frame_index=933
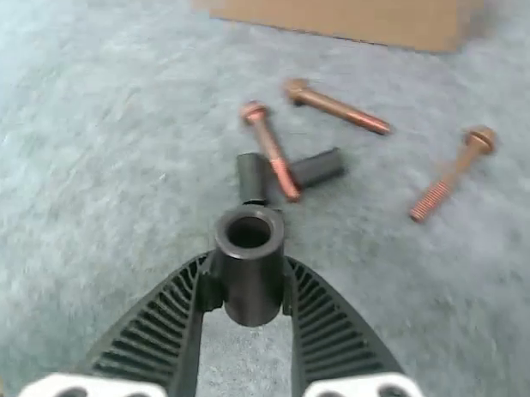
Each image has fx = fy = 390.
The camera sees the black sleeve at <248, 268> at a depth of 10 centimeters.
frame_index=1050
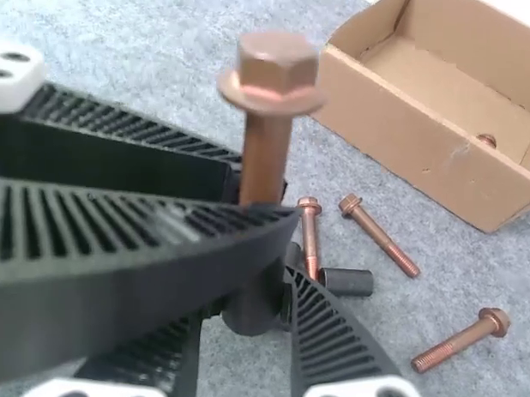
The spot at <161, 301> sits 6 centimeters from the camera.
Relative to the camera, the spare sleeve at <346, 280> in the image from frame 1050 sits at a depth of 26 centimeters.
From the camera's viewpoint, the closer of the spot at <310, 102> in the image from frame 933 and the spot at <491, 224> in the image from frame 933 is the spot at <491, 224> in the image from frame 933.
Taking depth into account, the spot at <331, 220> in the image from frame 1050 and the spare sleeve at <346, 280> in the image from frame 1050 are 6 centimeters apart.
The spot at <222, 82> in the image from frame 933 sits 30 centimeters from the camera.
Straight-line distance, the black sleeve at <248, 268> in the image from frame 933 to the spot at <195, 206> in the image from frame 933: 17 centimeters.
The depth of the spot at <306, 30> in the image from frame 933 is 30 centimeters.
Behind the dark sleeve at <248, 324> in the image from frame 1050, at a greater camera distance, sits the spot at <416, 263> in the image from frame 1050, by 17 centimeters.
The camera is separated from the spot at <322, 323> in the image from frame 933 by 10 centimeters.
